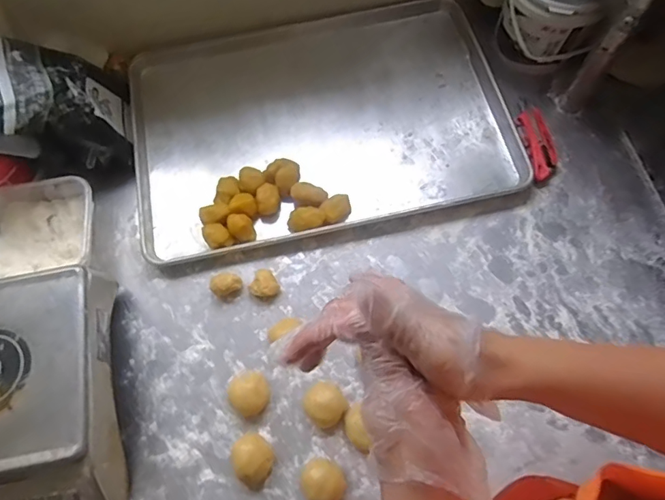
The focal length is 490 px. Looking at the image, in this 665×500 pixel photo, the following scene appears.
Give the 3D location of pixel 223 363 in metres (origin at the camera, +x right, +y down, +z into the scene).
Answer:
(-0.154, 0.158, 0.700)

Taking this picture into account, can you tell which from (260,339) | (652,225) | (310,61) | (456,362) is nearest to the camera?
(456,362)

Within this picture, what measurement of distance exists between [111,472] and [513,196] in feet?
2.231

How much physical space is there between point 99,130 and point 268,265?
0.334 meters

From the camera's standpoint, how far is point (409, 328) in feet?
1.062

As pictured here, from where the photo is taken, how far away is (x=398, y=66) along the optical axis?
87.1cm

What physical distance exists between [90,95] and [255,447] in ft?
1.915

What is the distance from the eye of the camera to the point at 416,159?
0.816m

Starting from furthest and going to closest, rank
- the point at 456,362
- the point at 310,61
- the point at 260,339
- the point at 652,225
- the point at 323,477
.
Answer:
the point at 310,61
the point at 652,225
the point at 260,339
the point at 323,477
the point at 456,362

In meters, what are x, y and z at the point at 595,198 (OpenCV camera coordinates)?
(0.407, -0.082, 0.785)

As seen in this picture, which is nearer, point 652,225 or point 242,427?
point 242,427

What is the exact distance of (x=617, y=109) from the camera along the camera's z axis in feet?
2.726

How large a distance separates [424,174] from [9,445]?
0.664 meters

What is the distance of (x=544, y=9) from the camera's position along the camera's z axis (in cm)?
72.7

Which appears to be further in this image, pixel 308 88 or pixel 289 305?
pixel 308 88

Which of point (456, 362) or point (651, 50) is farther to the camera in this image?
point (651, 50)

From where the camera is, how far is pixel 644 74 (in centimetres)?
88.2

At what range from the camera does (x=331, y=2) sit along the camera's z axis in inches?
38.50

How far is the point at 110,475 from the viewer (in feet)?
1.968

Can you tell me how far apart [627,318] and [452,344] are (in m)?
0.518

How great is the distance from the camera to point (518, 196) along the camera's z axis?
0.787 meters

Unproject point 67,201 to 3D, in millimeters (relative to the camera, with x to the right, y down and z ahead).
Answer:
(-422, -78, 761)

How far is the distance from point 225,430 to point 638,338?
22.70 inches
